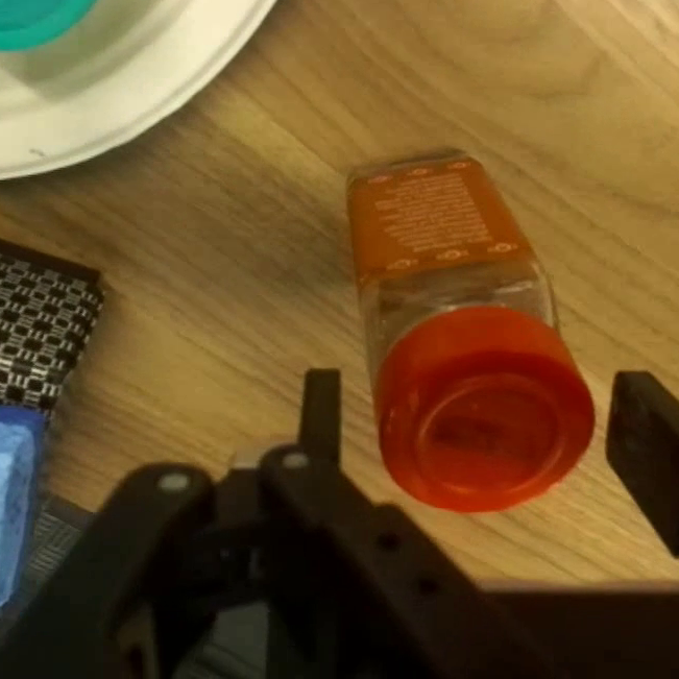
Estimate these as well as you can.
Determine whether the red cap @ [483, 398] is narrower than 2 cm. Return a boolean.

False

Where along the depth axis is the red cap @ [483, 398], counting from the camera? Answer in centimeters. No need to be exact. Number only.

15

